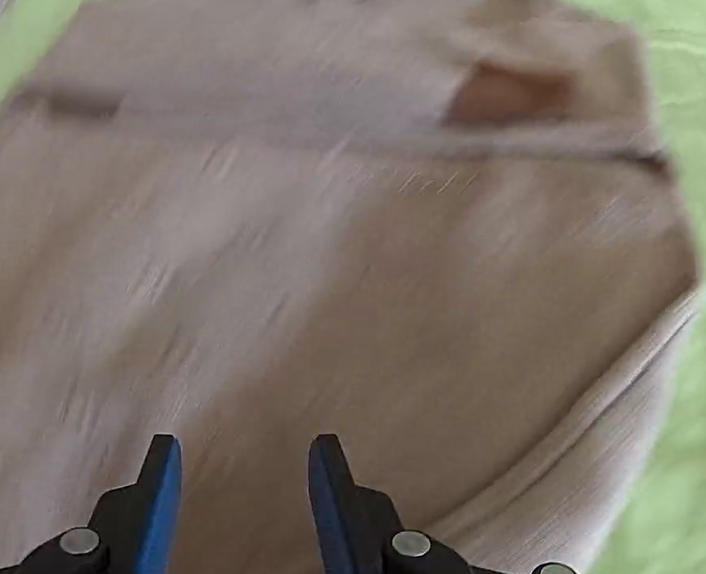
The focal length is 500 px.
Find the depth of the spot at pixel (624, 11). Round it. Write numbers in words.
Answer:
twelve inches
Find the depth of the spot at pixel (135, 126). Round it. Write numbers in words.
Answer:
ten inches
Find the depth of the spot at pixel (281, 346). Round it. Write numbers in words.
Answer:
eight inches
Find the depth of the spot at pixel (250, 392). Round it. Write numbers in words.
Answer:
seven inches
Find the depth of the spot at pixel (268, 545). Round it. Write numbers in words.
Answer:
six inches
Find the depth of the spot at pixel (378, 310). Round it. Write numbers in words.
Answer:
eight inches
